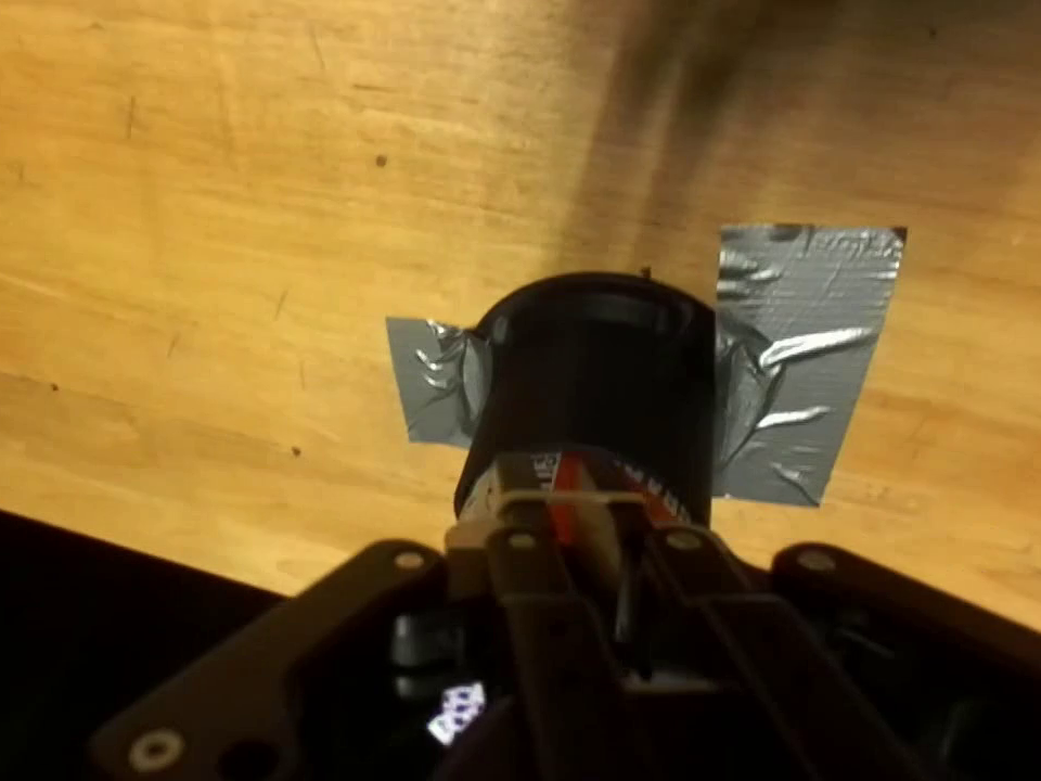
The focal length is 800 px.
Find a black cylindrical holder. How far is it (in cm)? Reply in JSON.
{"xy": [599, 337], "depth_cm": 25.5}
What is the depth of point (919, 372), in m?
0.252
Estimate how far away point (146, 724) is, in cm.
8.7
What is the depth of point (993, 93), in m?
0.193
